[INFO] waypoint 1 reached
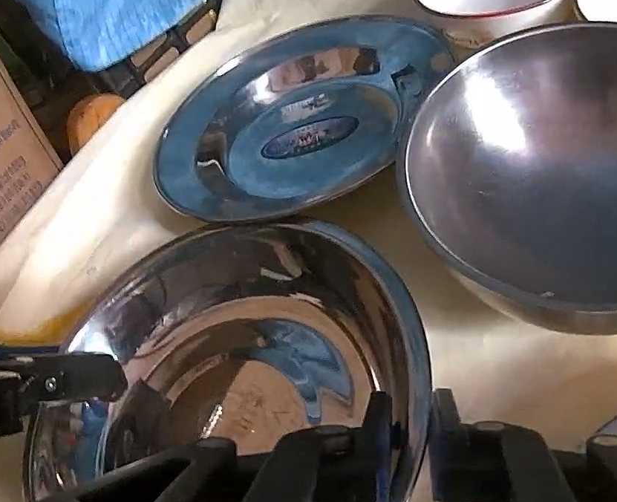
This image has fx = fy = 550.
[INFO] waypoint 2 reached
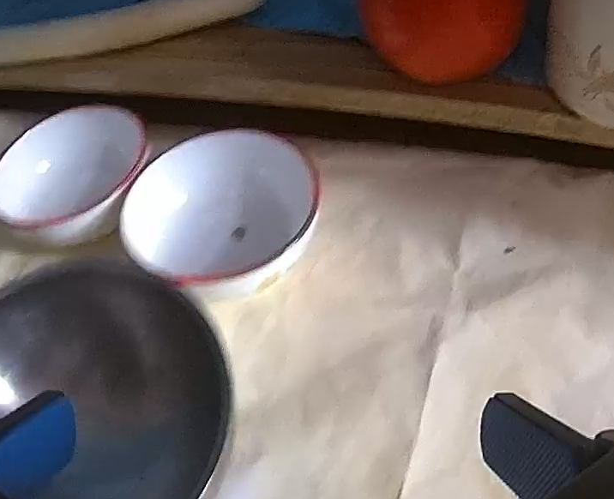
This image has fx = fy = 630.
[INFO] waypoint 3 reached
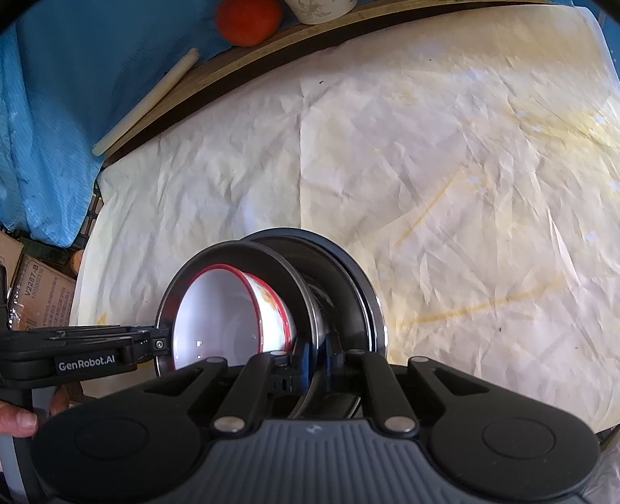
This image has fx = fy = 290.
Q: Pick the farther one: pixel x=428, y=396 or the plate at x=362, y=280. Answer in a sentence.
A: Given pixel x=428, y=396 and the plate at x=362, y=280, the farther one from the lens is the plate at x=362, y=280.
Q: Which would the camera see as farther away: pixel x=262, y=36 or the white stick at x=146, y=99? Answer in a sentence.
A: Of pixel x=262, y=36 and the white stick at x=146, y=99, the one farther from the camera is the white stick at x=146, y=99.
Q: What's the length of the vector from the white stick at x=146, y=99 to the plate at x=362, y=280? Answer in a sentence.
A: The actual distance between the white stick at x=146, y=99 and the plate at x=362, y=280 is close to 37.0 centimeters.
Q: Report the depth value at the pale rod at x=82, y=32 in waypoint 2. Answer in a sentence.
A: In camera coordinates, the pale rod at x=82, y=32 in waypoint 2 has a depth of 29.9 centimeters.
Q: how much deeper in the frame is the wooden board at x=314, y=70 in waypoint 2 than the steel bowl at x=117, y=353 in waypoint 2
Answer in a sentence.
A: Seen from the camera, the wooden board at x=314, y=70 in waypoint 2 lies further off than the steel bowl at x=117, y=353 in waypoint 2 by about 5.1 centimeters.
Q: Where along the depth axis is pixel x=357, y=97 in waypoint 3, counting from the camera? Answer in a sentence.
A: The z-distance from the camera to pixel x=357, y=97 in waypoint 3 is 25.6 centimeters.
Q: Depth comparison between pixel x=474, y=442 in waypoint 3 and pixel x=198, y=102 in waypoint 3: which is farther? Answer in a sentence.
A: As for pixel x=474, y=442 in waypoint 3 and pixel x=198, y=102 in waypoint 3, the farther away is pixel x=198, y=102 in waypoint 3.
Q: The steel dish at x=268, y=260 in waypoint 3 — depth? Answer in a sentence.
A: The camera sees the steel dish at x=268, y=260 in waypoint 3 at a depth of 15.1 centimeters.
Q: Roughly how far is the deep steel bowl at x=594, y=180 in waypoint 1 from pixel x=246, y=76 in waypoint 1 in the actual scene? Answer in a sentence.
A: As the crow flies, the deep steel bowl at x=594, y=180 in waypoint 1 to pixel x=246, y=76 in waypoint 1 is 21.3 centimeters.
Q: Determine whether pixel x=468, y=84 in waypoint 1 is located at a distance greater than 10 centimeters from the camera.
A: Yes
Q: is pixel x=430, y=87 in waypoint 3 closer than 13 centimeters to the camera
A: No
